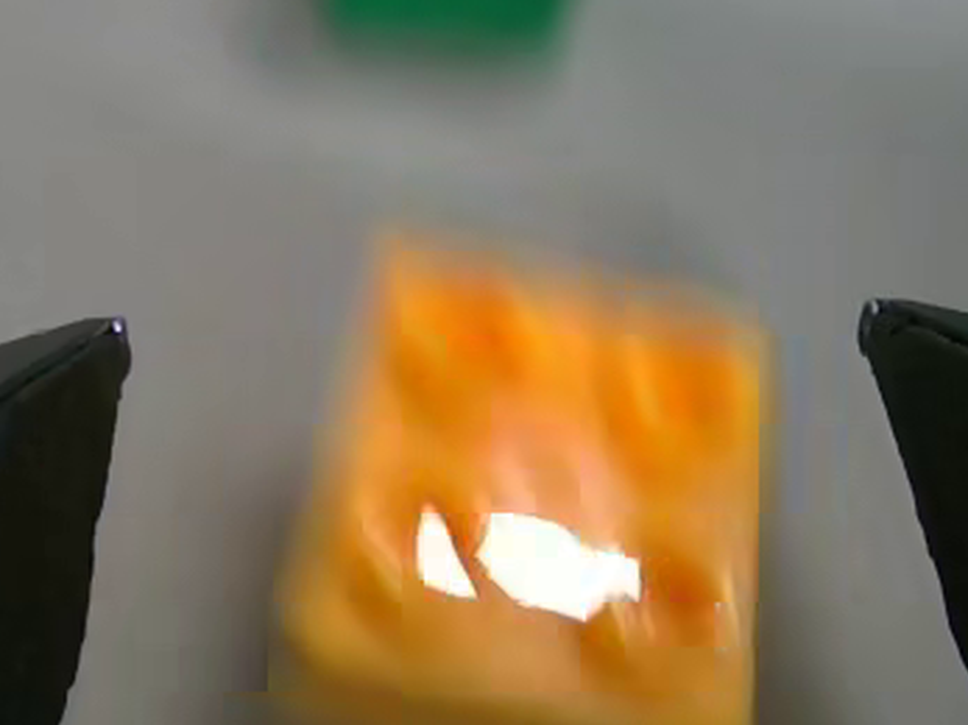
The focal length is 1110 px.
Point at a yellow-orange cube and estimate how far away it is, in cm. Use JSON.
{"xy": [517, 595], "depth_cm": 8.5}
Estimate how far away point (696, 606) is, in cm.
8.7
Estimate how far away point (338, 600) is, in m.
0.08
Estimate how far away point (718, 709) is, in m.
0.08
